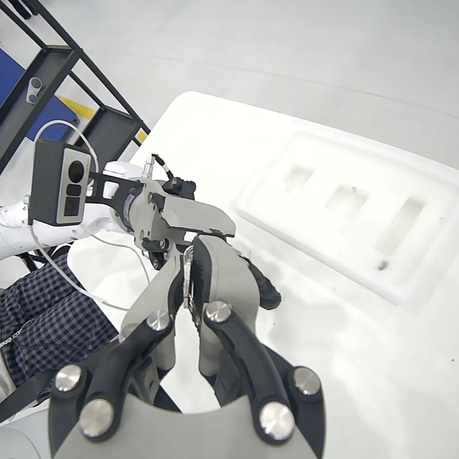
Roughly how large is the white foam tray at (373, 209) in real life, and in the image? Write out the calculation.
Actual size ≈ 30.2 cm
Edges: (279, 152), (442, 246)
Size in pixels = sqrt((442 - 279)^2 + (246 - 152)^2) = 188 px
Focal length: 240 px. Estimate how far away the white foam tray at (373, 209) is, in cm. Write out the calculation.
Depth = focal length * actual size / size in pixels = 240 * 30.2 / 188 = 38.6 cm
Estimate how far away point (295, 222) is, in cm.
40.8
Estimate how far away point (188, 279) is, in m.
0.119
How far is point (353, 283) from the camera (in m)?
0.372
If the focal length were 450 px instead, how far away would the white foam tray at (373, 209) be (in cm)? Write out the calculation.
Depth = focal length * actual size / size in pixels = 450 * 30.2 / 188 = 72.3 cm
